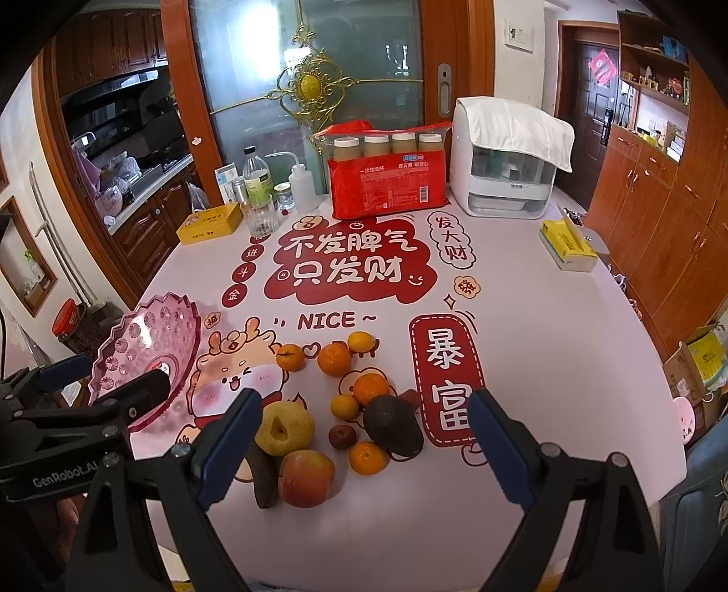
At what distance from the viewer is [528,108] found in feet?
1.389

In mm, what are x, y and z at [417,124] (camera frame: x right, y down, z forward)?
(145, -521, 628)

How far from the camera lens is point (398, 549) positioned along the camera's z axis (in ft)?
0.736

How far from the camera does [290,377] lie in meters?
0.382

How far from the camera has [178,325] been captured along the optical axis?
16.53 inches

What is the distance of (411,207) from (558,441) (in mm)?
582

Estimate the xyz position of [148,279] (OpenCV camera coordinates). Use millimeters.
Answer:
(-1248, -197, 1239)

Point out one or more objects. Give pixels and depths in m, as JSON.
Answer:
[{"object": "red apple", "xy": [306, 478], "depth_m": 0.235}, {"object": "blackened banana", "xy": [264, 478], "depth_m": 0.266}, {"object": "yellow pear", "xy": [285, 426], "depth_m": 0.280}, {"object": "empty pink plastic fruit bowl", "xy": [146, 346], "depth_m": 0.411}, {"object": "small red date", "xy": [342, 436], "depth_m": 0.298}, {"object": "avocado", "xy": [391, 424], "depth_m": 0.279}]

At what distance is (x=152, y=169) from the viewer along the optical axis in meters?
1.205

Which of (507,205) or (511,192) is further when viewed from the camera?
(507,205)

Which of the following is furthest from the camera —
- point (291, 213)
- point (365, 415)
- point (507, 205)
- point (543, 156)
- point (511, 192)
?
point (291, 213)

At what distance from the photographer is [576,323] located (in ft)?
1.311

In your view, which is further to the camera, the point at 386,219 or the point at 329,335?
the point at 386,219

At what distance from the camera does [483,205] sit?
60.0cm

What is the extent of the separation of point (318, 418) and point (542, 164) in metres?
0.706

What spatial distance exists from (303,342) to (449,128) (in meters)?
0.593

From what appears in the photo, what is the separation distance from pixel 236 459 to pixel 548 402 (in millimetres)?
394

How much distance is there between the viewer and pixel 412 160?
556 mm
